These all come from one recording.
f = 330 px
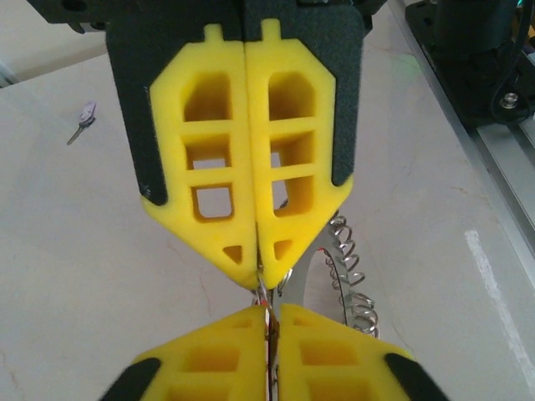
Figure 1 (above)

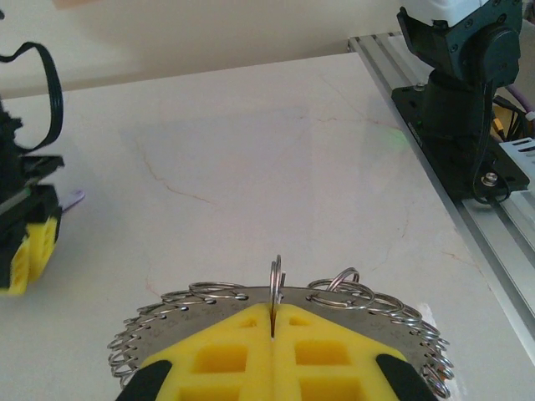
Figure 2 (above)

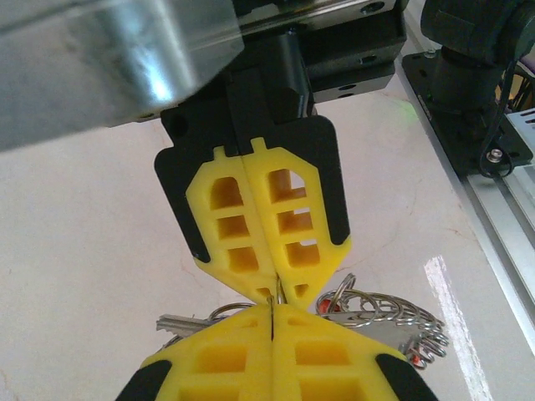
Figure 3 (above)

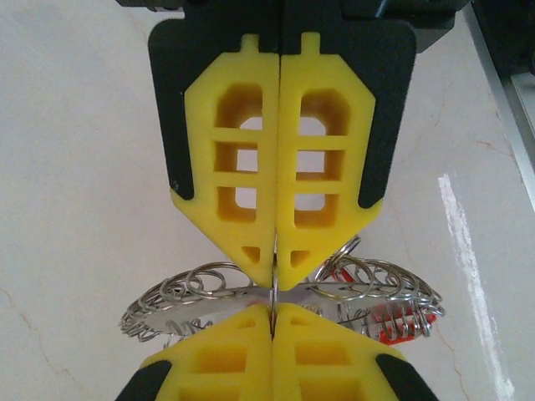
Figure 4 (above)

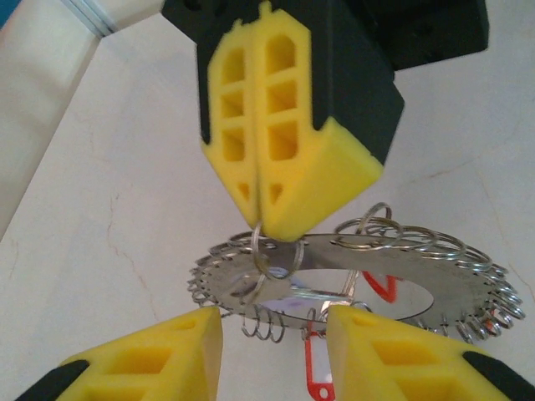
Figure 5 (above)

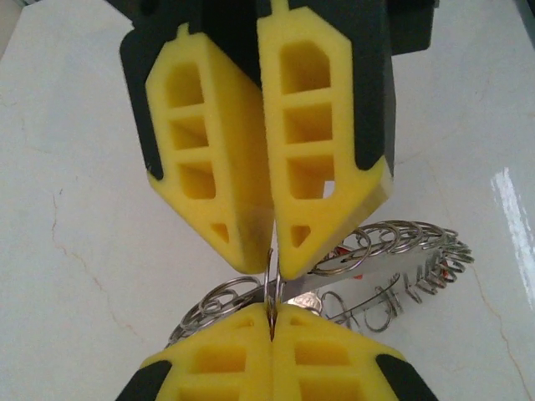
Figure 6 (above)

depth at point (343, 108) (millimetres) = 68
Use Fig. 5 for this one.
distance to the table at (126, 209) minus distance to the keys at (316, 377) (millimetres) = 173
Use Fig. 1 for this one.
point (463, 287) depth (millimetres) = 213
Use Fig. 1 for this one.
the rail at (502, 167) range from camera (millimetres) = 250
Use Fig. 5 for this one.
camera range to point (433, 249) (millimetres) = 107
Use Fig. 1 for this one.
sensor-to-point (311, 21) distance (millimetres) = 69
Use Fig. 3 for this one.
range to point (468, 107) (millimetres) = 338
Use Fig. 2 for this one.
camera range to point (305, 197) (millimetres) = 326
